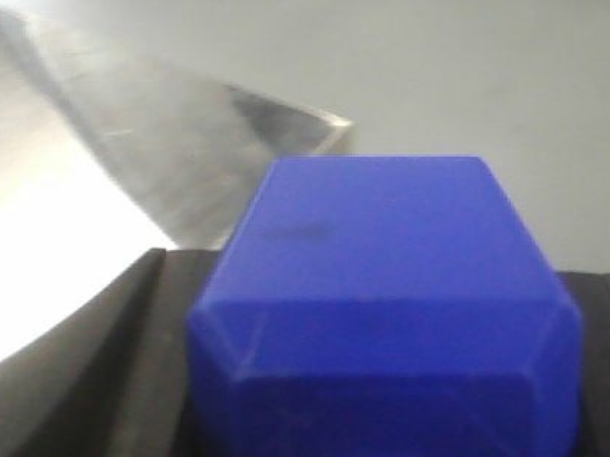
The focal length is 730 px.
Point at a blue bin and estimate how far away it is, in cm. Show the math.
Position in the image: (385, 327)
Opposite edges: (190, 349), (579, 349)
Size in the image = 579 − 190 = 389 px
True size ≈ 4.2 cm
Distance = focal length × true size / size in the image = 730 × 4.2 / 389 = 7.9 cm
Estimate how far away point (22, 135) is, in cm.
41.6
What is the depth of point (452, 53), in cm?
211.3
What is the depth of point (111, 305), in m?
0.096
